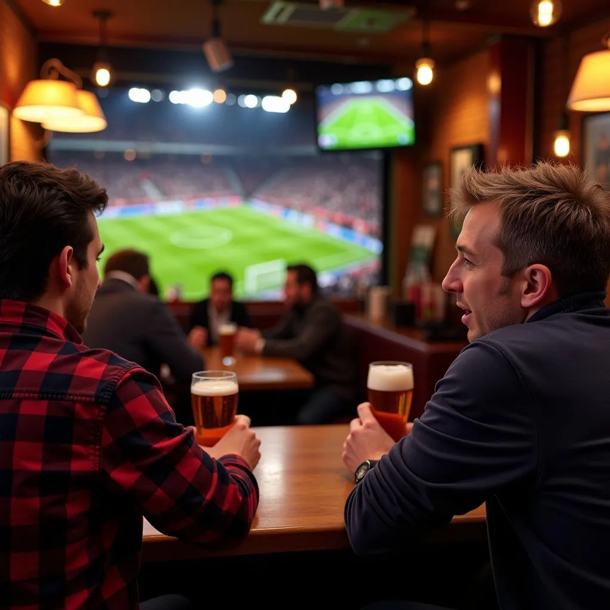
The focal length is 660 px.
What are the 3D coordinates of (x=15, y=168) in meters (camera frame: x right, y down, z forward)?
(-0.53, -0.25, 1.23)

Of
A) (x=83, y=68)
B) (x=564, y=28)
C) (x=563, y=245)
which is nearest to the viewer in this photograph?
(x=563, y=245)

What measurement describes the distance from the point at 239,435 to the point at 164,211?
5106 mm

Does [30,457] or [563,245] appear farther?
[563,245]

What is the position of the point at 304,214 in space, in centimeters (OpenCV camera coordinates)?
(-1, -91, 667)

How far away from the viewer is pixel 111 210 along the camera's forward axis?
6.22 metres

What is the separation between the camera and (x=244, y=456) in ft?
5.12

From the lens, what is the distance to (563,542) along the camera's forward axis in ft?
3.68

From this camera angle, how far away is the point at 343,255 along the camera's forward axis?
6.63 metres

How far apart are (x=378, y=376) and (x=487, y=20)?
12.2 ft

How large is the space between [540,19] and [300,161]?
12.2 ft

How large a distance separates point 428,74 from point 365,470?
331 centimetres

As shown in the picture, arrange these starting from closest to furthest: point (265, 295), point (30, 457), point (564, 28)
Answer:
point (30, 457), point (564, 28), point (265, 295)

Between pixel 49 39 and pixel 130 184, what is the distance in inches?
57.4

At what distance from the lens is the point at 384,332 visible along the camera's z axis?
15.4ft

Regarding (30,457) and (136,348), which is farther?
(136,348)

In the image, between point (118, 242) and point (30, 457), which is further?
point (118, 242)

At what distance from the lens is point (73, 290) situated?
1265mm

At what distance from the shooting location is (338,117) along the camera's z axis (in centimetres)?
572

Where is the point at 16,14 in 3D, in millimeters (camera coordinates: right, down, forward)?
(-1926, -1938, 4430)

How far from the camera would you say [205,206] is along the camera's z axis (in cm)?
646

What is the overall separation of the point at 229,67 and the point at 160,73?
591 millimetres

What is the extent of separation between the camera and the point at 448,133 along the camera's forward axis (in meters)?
5.70
